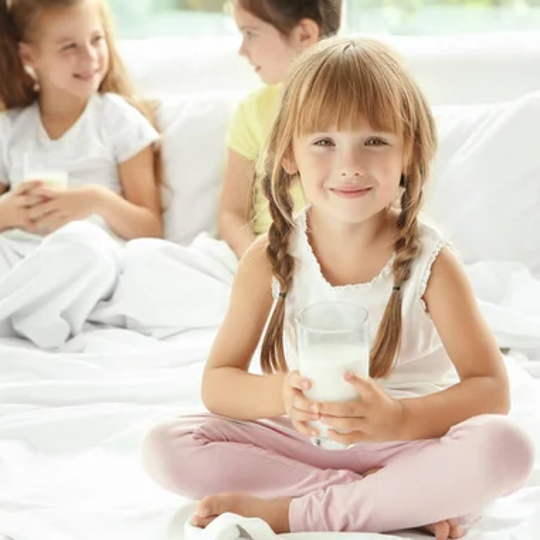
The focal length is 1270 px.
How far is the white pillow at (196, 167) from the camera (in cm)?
267.8
